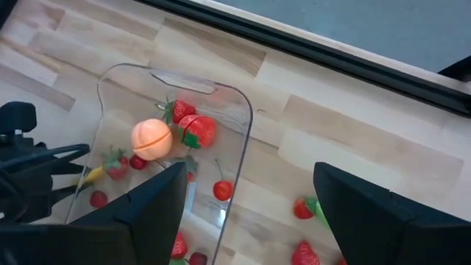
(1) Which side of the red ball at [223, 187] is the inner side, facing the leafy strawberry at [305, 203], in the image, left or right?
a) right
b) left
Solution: a
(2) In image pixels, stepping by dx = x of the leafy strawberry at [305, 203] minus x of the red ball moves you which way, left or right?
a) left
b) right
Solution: b
